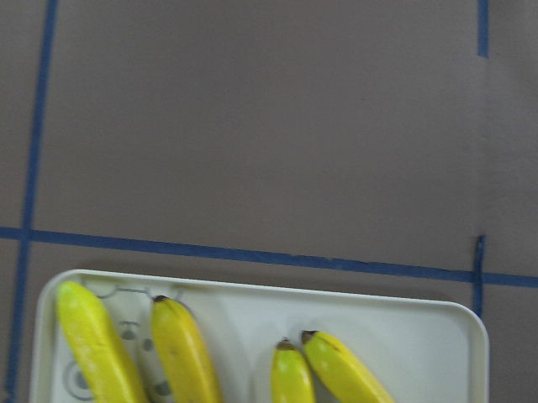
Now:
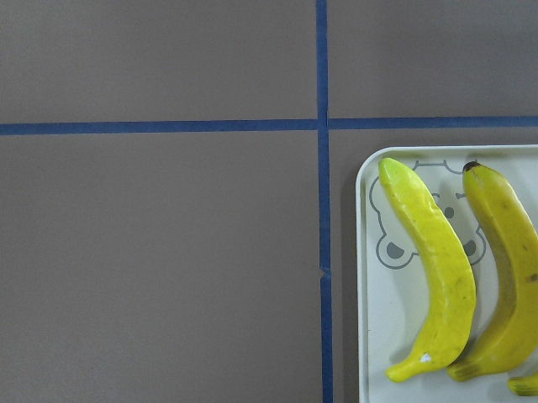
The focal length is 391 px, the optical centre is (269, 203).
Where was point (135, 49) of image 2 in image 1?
out of view
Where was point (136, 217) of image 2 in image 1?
out of view
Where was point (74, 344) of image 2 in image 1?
out of view
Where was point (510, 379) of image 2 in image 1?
out of view
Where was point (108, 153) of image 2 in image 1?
out of view
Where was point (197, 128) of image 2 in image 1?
out of view
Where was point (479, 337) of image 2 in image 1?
out of view
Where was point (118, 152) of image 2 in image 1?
out of view
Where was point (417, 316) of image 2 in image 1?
out of view
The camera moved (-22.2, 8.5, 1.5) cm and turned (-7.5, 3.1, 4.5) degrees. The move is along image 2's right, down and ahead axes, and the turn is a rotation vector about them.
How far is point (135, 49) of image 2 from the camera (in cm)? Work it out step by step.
Match in image 1: out of view, so can't triangulate
Depth ≈ 34.8 cm
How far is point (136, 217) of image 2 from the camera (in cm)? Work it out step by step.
Match in image 1: out of view, so can't triangulate
Depth ≈ 35.3 cm
